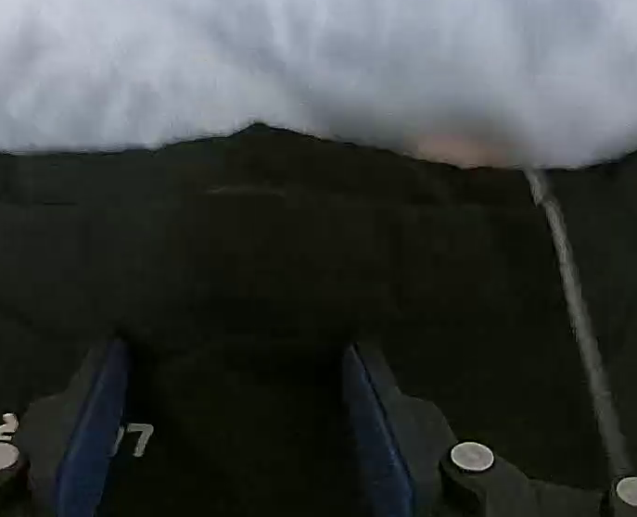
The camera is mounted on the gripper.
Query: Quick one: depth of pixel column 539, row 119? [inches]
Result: 7.3
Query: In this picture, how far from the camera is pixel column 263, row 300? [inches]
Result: 4.8
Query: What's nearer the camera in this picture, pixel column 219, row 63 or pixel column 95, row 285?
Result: pixel column 95, row 285
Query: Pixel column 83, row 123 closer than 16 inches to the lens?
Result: yes
